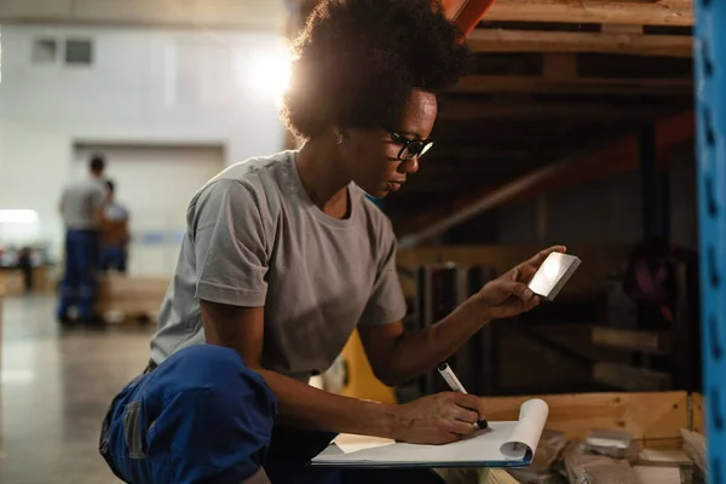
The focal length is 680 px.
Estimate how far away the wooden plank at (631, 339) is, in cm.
308.2
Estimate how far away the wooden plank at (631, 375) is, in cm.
310.5
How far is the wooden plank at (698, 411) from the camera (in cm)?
203.9
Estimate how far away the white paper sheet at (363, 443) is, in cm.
167.6
